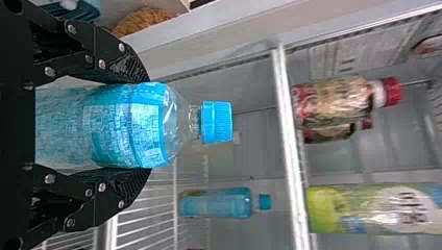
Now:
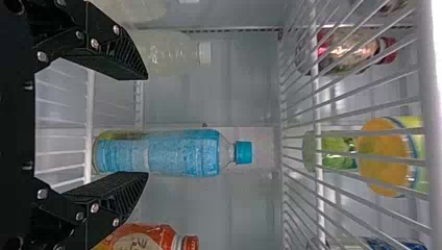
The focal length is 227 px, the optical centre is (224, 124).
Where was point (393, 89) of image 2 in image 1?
[412, 135]
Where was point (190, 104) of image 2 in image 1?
[239, 164]
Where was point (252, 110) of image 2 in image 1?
hidden
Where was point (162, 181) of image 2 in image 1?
[224, 222]
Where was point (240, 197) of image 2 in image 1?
[283, 235]
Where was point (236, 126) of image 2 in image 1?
[273, 178]
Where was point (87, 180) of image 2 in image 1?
[175, 220]
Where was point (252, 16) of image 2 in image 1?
[271, 101]
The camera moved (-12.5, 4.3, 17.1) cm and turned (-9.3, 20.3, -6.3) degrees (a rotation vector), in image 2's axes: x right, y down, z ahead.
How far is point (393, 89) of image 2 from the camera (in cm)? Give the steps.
In image 1: (412, 135)
Lens distortion: small
Corrected for the turn = (412, 135) rotated by (9.3, -20.3, 6.3) degrees = (304, 112)
Shift in x = 304 − 393 = -89 px
Pixels from centre = 304 − 224 = 80 px
Depth = (focal length × move right − pixels from centre × move ahead) / shift = (227 × (-12.5) − 80 × 17.1) / (-89) = (-2837.5 − 1368) / (-89) = -4205.5 / (-89) = 47.3 cm
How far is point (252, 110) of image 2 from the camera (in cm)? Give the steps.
In image 1: hidden, so can't triangulate
Depth ≈ 46.5 cm
